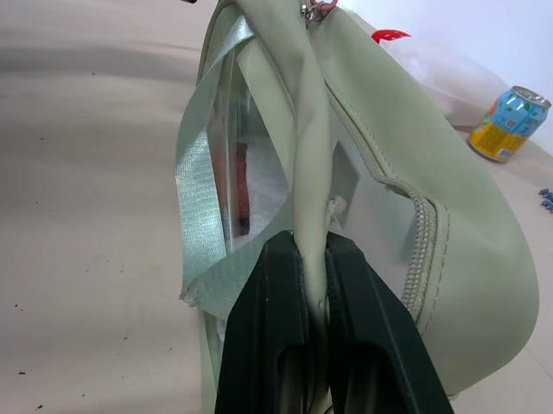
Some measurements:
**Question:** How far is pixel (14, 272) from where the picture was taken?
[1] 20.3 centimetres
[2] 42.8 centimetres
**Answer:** [1] 20.3 centimetres

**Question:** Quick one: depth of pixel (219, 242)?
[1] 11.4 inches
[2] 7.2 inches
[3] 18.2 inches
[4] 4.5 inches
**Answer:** [2] 7.2 inches

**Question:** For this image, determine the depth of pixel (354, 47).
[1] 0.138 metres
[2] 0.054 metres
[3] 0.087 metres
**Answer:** [1] 0.138 metres

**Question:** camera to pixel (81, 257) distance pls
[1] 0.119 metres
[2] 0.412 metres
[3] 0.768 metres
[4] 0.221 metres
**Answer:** [4] 0.221 metres

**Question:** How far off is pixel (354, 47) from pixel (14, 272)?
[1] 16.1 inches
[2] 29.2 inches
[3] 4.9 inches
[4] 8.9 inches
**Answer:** [4] 8.9 inches

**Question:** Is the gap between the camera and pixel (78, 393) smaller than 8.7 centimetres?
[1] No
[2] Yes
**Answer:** [1] No

